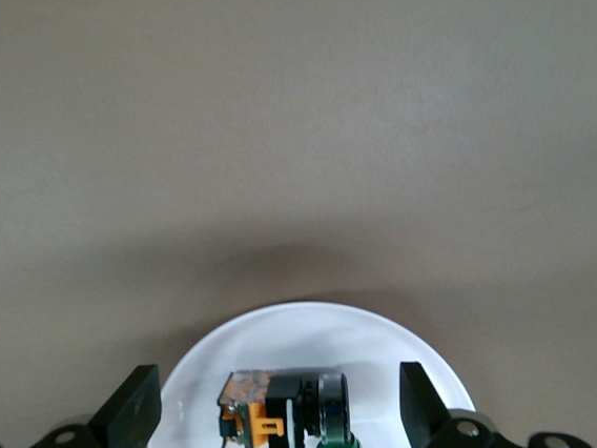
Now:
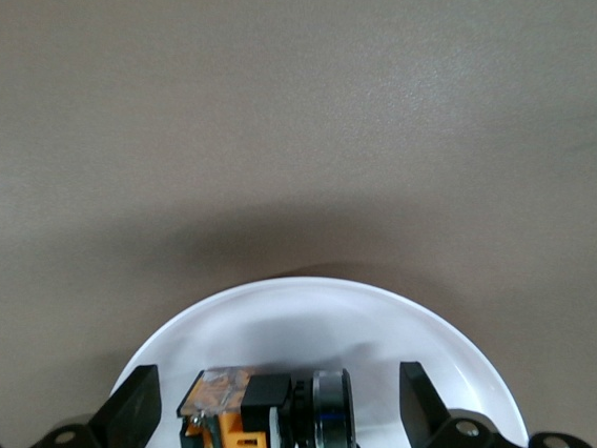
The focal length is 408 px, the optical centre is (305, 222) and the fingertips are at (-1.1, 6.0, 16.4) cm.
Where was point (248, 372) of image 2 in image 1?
[268, 374]
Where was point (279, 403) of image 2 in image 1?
[293, 396]
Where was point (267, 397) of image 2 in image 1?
[284, 392]
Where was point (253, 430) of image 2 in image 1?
[274, 416]
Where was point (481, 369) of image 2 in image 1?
[447, 377]
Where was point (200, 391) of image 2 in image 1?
[232, 387]
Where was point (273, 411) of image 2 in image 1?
[289, 402]
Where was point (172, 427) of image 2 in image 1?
[211, 414]
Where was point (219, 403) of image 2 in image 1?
[247, 396]
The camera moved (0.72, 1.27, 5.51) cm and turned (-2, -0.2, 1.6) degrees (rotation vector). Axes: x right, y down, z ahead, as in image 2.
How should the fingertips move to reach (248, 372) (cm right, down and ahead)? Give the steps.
In image 1: (268, 374)
Lens distortion: small
Corrected for the turn = (268, 374) rotated by (2, 0.2, -1.6) degrees = (274, 359)
Shift in x = 274 - 248 = 26 px
Pixels from centre = 274 - 305 = -31 px
Depth = (focal length * move right - pixels from centre * move ahead) / shift = (408 * 0.72 - (-31) * 5.51) / 26 = (293.76 - (-170.81)) / 26 = 464.57 / 26 = 17.9 cm
Right of the camera = (x - centre x) * depth / focal length = (248 - 305) * 17.9 / 408 = -2.5 cm
Down from the camera = (y - centre y) * depth / focal length = (372 - 222) * 17.9 / 408 = 6.6 cm
Offset = (right, down, depth) - fingertips = (-2.5, 6.6, 17.9) - (-1.1, 6.0, 16.4) = (-1.4, 0.6, 1.5) cm
If I closed now, would that point be between the fingertips? maybe
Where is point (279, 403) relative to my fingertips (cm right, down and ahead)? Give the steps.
In image 1: (293, 396)
Lens distortion: small
Corrected for the turn = (293, 396) rotated by (2, 0.2, -1.6) degrees = (299, 380)
Shift in y = 380 - 403 = -23 px
Pixels from centre = 380 - 222 = 158 px
Depth = (focal length * move down - pixels from centre * move ahead) / shift = (408 * 1.27 - 158 * 5.51) / (-23) = (518.16 - 870.58) / (-23) = -352.42 / (-23) = 15.3 cm
Right of the camera = (x - centre x) * depth / focal length = (279 - 305) * 15.3 / 408 = -1.0 cm
Down from the camera = (y - centre y) * depth / focal length = (403 - 222) * 15.3 / 408 = 6.8 cm
Offset = (right, down, depth) - fingertips = (-1.0, 6.8, 15.3) - (-1.1, 6.0, 16.4) = (0.1, 0.8, -1.1) cm
If I closed now, would that point be between the fingertips? yes
